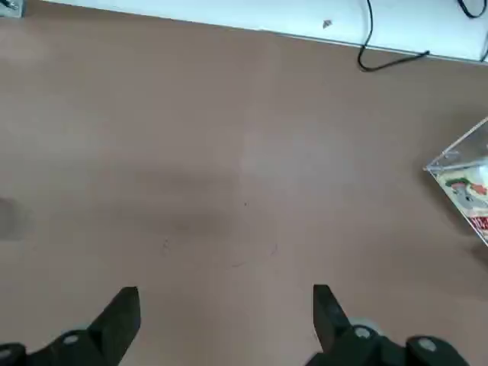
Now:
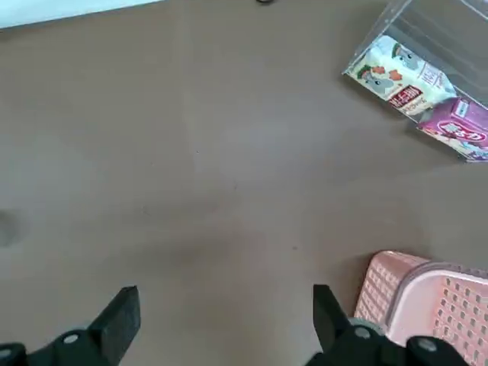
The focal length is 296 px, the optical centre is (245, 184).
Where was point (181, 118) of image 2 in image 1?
[237, 161]
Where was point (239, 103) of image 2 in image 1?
[305, 165]
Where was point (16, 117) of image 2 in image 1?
[57, 101]
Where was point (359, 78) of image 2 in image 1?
[447, 185]
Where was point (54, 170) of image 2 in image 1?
[79, 171]
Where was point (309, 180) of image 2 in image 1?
[352, 269]
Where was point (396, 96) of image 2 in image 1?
[483, 218]
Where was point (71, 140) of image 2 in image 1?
[108, 145]
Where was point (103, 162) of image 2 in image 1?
[136, 180]
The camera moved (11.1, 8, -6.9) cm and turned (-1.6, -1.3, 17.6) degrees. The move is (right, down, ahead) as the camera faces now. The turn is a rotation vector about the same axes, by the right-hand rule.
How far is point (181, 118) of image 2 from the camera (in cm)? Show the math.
Same point in image 1: (237, 161)
Lens distortion: small
Corrected for the turn = (237, 161) rotated by (1.6, 1.3, -17.6) degrees = (236, 155)
Shift in x = 236 - 181 = 55 px
Pixels from centre = 236 - 245 = -9 px
Depth = (focal length * move right - pixels from centre * move ahead) / shift = (296 * 11.1 - (-9) * (-6.9)) / 55 = (3285.6 - 62.1) / 55 = 3223.5 / 55 = 58.6 cm
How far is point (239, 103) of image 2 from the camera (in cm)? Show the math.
Same point in image 1: (305, 165)
Lens distortion: small
Corrected for the turn = (305, 165) rotated by (1.6, 1.3, -17.6) degrees = (302, 138)
Shift in x = 302 - 239 = 63 px
Pixels from centre = 302 - 245 = 57 px
Depth = (focal length * move right - pixels from centre * move ahead) / shift = (296 * 11.1 - 57 * (-6.9)) / 63 = (3285.6 - (-393.3)) / 63 = 3678.9 / 63 = 58.4 cm
